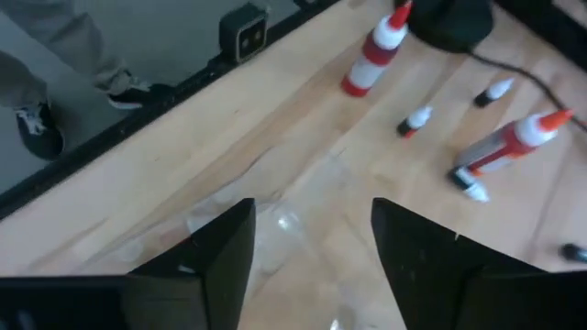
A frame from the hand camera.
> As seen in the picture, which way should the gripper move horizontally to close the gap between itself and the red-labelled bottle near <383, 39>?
Right.
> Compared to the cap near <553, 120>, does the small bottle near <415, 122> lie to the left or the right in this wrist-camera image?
Left.
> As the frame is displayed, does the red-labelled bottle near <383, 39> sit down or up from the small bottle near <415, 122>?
Up.
